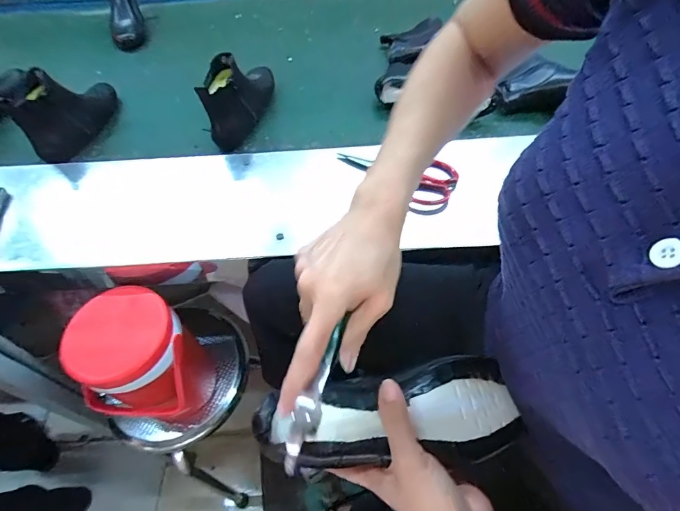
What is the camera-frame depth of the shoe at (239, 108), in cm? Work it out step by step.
Opposite edges: (269, 68), (219, 149)
Actual span parallel to the image plane ≈ 18.0 cm
Span in pixels = √((269 - 219)² + (149 - 68)²) = 95 px
Focal length ≈ 390 px
Depth = focal length × actual span / span in pixels = 390 × 18.0 / 95 = 73.9 cm
